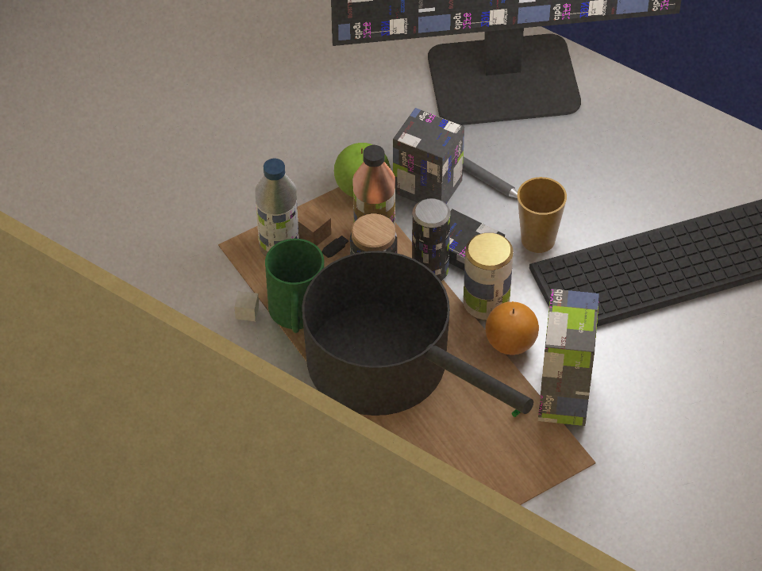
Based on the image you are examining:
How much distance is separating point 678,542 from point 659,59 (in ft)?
6.04

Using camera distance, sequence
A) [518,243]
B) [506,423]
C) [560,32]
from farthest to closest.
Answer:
[560,32] → [518,243] → [506,423]

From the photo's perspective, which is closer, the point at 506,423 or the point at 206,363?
the point at 206,363

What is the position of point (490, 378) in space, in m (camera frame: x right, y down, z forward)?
(0.144, 0.122, 2.779)

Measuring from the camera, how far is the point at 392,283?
2.98 meters

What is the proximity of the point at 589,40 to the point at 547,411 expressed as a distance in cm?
173.9

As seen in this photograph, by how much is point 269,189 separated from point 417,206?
20.9 centimetres

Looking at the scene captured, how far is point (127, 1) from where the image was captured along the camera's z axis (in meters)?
3.41

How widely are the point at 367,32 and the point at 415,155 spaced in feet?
0.75

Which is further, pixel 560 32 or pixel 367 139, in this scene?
pixel 560 32

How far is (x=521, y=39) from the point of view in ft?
10.63

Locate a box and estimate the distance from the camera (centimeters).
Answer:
[428,157], 305.6 centimeters

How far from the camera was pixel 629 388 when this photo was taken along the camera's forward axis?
115.57 inches

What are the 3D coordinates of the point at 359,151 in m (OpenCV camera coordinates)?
(-0.032, -0.196, 3.104)

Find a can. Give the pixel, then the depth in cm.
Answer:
[432, 235], 295.8 cm

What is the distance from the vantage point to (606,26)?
4.49 meters

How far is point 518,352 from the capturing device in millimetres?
2941

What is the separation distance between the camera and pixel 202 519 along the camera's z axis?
2.63 meters

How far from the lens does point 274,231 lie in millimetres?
3025
